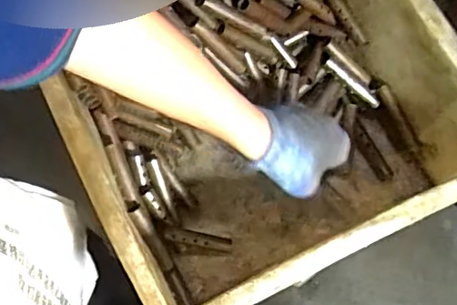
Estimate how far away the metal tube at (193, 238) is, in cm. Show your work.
Endpoints: (163, 232), (232, 246)
Physical span ≈ 7.2 cm
Span in the image = sqrt((232 - 163)^2 + (246 - 232)^2) = 70 px
Focal length ≈ 570 px
Distance from the camera = focal length * physical span / span in the image = 570 * 7.2 / 70 = 58.6 cm
